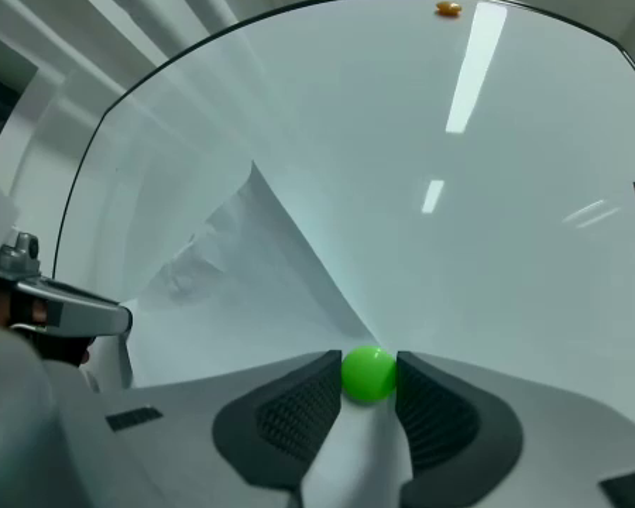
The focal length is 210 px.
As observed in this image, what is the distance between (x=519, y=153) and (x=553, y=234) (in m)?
0.059

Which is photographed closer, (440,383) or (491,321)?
(440,383)

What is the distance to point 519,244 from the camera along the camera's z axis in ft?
0.279

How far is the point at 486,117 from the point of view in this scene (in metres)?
0.103

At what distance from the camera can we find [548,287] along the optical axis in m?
0.075

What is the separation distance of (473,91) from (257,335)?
243 mm

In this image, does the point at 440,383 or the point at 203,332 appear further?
the point at 203,332

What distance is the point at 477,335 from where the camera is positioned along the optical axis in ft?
0.288

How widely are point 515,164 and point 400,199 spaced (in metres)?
0.082

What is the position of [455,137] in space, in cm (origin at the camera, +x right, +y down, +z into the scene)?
(8.8, -7.8, 10.9)

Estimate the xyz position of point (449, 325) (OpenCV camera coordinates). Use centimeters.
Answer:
(6.7, 3.9, 9.4)

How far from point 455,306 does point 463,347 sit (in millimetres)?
23

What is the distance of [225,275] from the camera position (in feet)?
0.497

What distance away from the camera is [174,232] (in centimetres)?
18.4

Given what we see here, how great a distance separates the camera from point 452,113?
114 millimetres

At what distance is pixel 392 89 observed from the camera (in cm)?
13.7

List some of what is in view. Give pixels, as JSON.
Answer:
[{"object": "green magnet", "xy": [367, 373]}]

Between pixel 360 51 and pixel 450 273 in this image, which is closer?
pixel 450 273
